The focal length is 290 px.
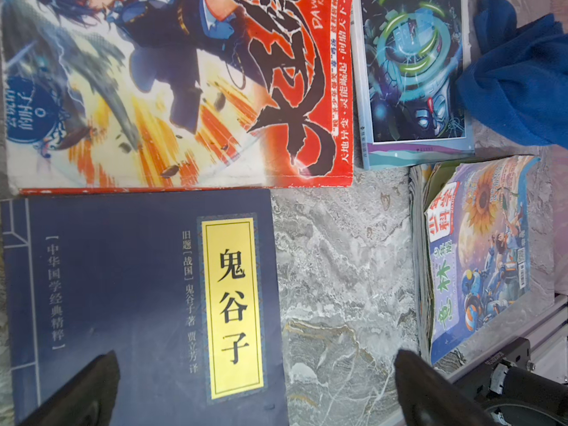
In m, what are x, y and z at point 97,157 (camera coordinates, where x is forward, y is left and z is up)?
(0.126, 0.088, 0.024)

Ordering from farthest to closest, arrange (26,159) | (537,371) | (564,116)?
(537,371) → (564,116) → (26,159)

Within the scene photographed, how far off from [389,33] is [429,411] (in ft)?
0.909

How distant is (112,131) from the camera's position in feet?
0.422

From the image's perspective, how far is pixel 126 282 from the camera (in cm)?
14.0

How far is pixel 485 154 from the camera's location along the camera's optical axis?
393 mm

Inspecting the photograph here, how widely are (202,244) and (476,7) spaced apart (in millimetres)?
434

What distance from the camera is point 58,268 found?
0.408 feet

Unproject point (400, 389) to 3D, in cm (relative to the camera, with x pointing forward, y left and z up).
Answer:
(10.0, -3.7, -5.4)

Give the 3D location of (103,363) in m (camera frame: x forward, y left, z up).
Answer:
(0.085, 0.056, -0.043)

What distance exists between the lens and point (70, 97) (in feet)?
0.384

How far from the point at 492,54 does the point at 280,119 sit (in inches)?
11.56

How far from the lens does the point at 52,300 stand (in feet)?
0.404

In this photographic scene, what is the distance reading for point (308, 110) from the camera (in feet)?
0.651

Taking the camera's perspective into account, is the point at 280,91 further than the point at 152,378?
Yes

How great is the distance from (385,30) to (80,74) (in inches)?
9.77

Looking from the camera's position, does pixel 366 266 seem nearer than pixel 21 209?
No

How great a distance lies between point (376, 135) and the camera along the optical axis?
0.253m

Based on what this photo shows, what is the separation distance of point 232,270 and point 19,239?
0.330ft

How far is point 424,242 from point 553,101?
182 millimetres

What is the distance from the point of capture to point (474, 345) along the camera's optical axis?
0.380 m

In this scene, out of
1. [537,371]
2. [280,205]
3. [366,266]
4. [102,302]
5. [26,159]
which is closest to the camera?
[26,159]

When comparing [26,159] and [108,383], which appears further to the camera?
[26,159]
